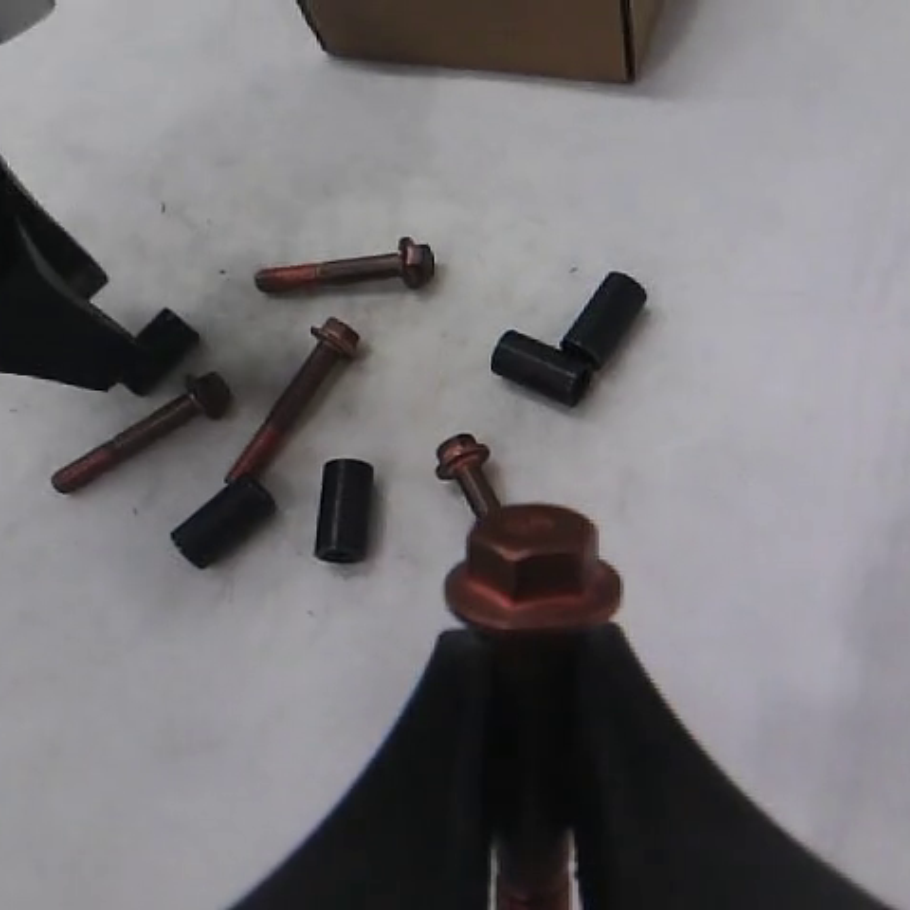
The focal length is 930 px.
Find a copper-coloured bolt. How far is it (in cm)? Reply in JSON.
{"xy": [414, 264], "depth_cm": 35.6}
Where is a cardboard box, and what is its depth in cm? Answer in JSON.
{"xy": [569, 38], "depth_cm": 37.6}
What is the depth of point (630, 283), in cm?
33.8
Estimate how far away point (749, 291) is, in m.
0.34
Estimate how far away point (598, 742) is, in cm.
8.6
